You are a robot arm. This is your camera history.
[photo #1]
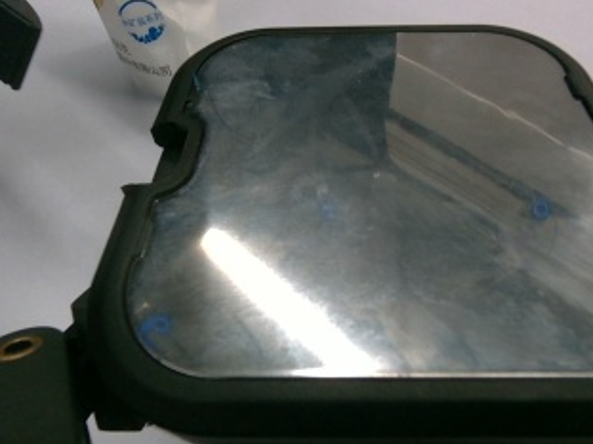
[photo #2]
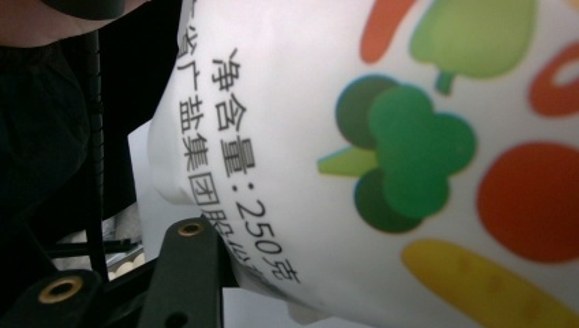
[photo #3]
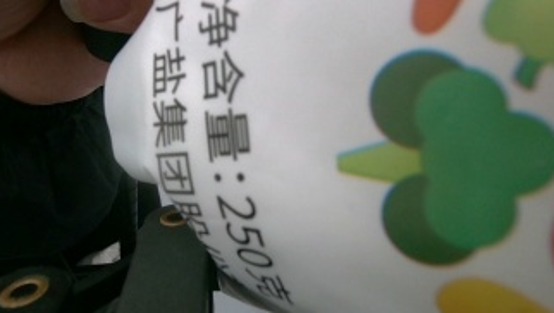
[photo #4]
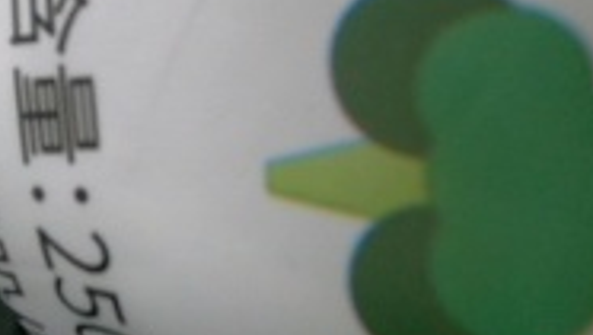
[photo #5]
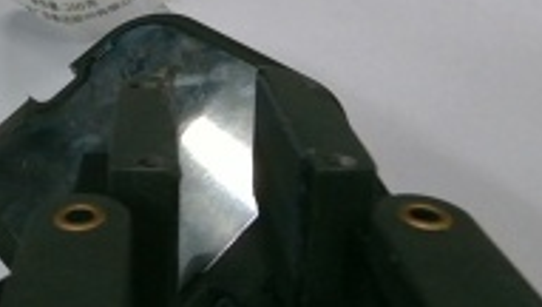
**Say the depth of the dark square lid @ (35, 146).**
0.137 meters

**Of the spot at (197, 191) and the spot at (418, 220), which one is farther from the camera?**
the spot at (197, 191)

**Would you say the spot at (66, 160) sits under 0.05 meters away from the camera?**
no

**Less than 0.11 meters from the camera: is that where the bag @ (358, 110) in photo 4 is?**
yes

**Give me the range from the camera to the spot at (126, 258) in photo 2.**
1.154 meters

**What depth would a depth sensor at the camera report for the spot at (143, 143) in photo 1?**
0.197 meters

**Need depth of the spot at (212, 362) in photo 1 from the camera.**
0.063 meters

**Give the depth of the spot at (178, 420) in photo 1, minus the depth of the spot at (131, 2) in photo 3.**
-0.049 meters

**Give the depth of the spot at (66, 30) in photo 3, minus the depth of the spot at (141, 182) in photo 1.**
-0.062 meters

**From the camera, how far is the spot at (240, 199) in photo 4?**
0.061 meters

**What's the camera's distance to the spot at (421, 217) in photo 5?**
0.078 meters

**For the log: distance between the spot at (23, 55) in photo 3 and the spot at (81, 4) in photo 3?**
0.031 meters

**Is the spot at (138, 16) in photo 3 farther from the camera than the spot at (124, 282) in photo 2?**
yes

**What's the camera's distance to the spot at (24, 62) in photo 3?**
0.121 meters

